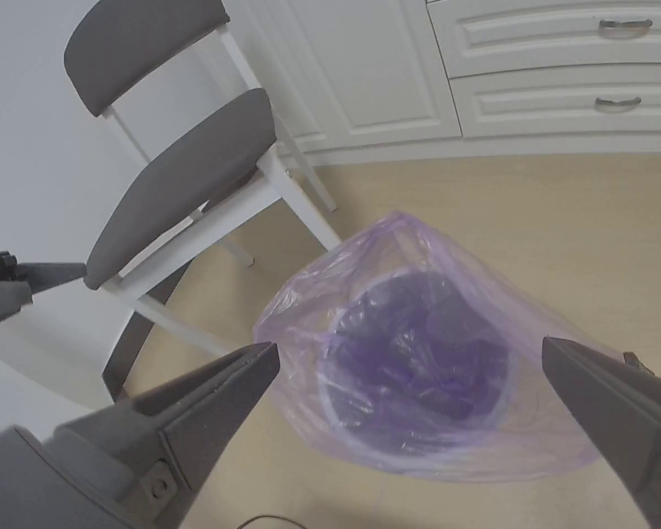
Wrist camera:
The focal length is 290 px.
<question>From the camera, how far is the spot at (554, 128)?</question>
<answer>499 mm</answer>
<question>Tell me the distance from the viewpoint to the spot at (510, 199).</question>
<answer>585 mm</answer>
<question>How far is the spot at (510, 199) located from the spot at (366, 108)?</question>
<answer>472 mm</answer>
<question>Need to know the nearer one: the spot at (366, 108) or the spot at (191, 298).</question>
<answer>the spot at (366, 108)</answer>
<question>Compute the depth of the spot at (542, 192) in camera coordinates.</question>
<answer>543 mm</answer>
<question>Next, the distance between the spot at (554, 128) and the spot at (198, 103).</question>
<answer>1173 mm</answer>
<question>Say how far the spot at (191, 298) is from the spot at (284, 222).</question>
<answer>444 mm</answer>
